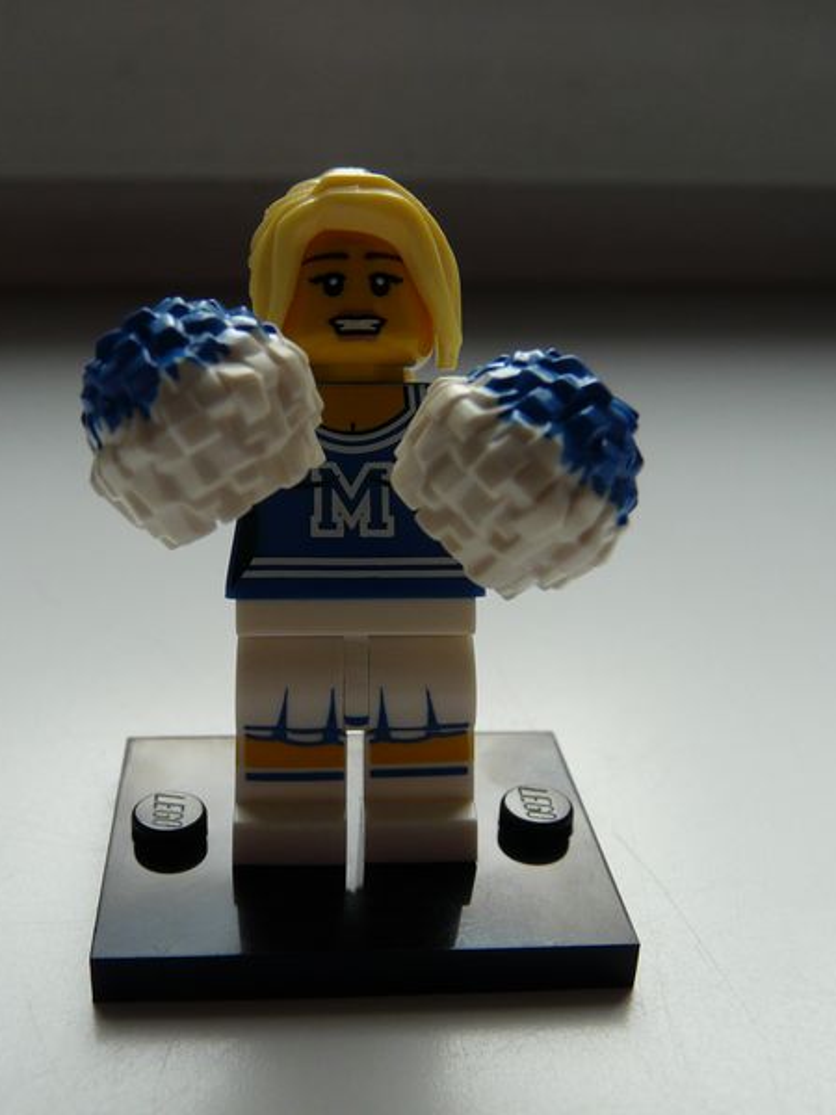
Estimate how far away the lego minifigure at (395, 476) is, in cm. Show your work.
Endpoints: (369, 170), (369, 861)
True size ~ 4.3 cm
Size in the image = 861 - 170 = 691 px
Focal length ~ 1200 px
Depth = focal length * true size / size in the image = 1200 * 4.3 / 691 = 7.5 cm
